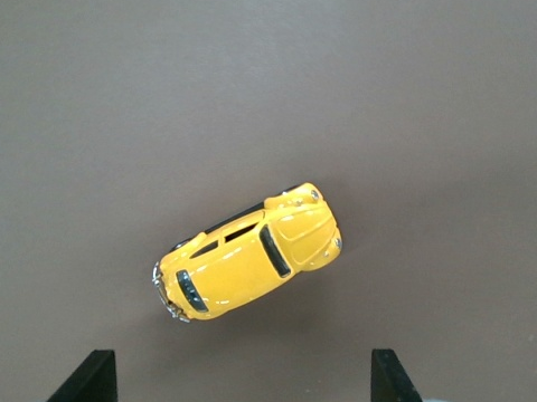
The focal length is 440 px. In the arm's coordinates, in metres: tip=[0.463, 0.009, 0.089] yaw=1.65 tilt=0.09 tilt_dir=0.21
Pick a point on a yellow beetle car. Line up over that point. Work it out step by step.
Yellow beetle car: pixel (217, 271)
Spot straight below the gripper: (250, 289)
Error right in the picture ≈ -0.016 m
Error up in the picture ≈ 0.010 m
Picture right, in the arm's axes = (cos(yaw), sin(yaw)) = (cos(1.65), sin(1.65)) = (-0.079, 0.997)
Picture up, in the arm's axes = (-sin(yaw), cos(yaw)) = (-0.997, -0.079)
Move = error right · picture right + error up · picture up = -0.016 · (-0.079, 0.997) + 0.010 · (-0.997, -0.079) = (-0.009, -0.017) m
Goal = tip + move = (0.463, 0.009) + (-0.009, -0.017) = (0.454, -0.008) m
Distance to move = √((-0.009)² + (-0.017)²) = 0.019 m
Already lined up (within 0.02 m)? 0.019 < 0.02, so yes
